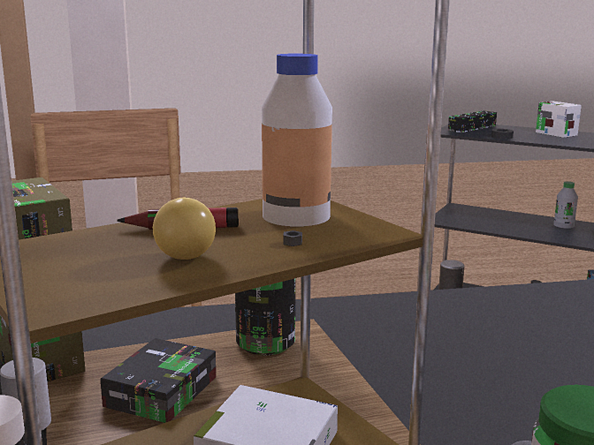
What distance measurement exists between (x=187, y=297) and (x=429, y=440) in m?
0.29

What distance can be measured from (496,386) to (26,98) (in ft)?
6.28

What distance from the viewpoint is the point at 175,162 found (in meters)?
2.18

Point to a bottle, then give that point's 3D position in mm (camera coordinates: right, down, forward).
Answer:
[296, 145], at (0, -55, 510)

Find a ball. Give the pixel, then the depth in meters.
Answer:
[184,228], 0.437 meters

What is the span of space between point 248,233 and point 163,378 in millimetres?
194

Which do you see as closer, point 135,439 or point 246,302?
point 135,439

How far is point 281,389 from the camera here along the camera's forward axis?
65.6 cm

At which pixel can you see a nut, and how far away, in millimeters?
(293, 238), 484 millimeters

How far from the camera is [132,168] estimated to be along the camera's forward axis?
7.101 feet

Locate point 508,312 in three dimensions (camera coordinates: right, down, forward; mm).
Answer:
(252, 107, 844)

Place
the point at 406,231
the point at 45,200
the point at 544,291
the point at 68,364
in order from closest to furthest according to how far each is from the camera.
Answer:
the point at 406,231
the point at 45,200
the point at 68,364
the point at 544,291

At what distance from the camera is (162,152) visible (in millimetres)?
2176

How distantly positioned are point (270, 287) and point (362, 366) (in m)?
0.12

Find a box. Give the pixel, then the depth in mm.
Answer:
(158,380), 627 mm

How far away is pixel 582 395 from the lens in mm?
421

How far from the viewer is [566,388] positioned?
42.9cm

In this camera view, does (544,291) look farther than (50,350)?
Yes

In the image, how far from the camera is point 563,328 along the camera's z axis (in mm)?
803

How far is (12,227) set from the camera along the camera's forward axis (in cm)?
33.8

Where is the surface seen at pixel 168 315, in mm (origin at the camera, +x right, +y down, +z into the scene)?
(-150, 109, 830)
